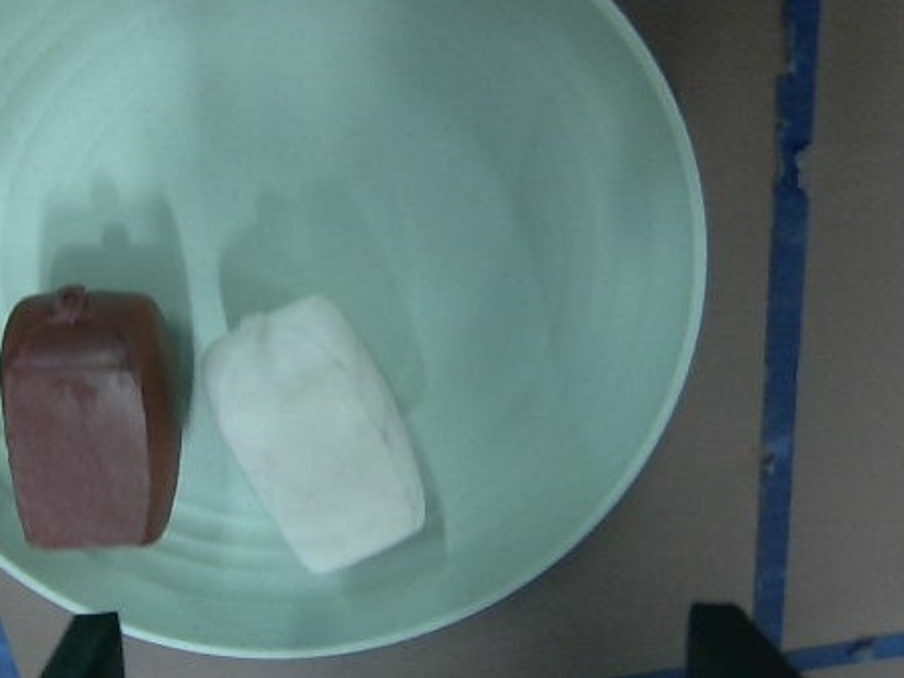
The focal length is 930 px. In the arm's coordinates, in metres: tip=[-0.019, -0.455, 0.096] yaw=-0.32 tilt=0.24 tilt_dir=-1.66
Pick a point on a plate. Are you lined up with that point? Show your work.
Plate: at (248, 80)
Going straight down, the gripper lands at: (367, 465)
Gap right in the image ≈ -0.024 m
Gap up in the image ≈ 0.084 m
Image right, in the arm's axes = (cos(yaw), sin(yaw)) = (cos(-0.32), sin(-0.32)) = (0.949, -0.315)
Image up, in the arm's axes = (-sin(yaw), cos(yaw)) = (0.315, 0.949)
Move = gap right · image right + gap up · image up = -0.024 · (0.949, -0.315) + 0.084 · (0.315, 0.949) = (0.004, 0.087) m
Target = tip + move = (-0.019, -0.455) + (0.004, 0.087) = (-0.015, -0.368) m
Length of the move = √(0.004² + 0.087²) = 0.087 m
Lined up (within 0.02 m)? 0.087 ≥ 0.02, so no
